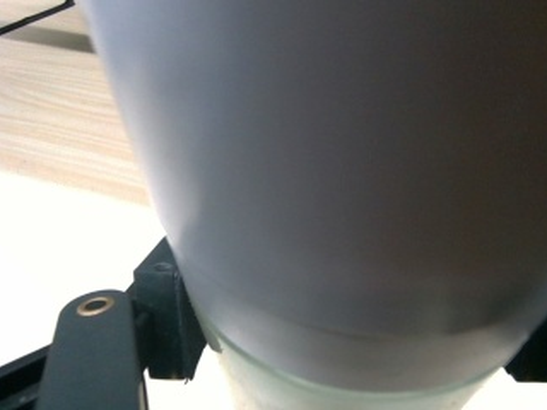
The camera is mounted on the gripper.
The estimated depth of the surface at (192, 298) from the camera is 3 in.
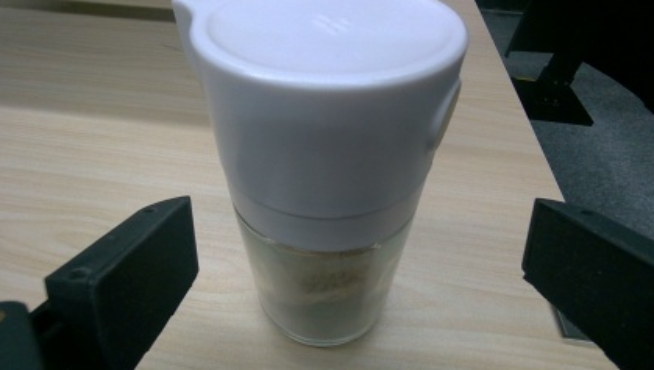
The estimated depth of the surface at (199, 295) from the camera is 7 in.
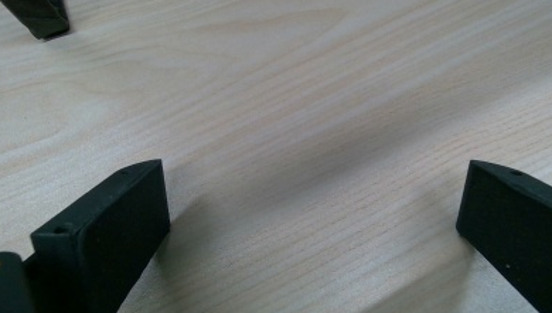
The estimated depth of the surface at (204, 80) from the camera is 7 in.
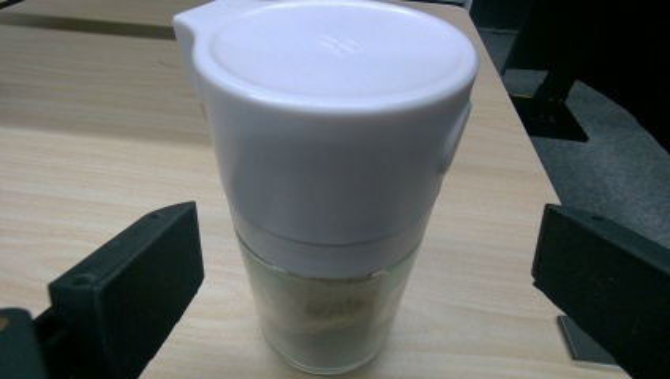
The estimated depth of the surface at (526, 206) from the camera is 9 in.
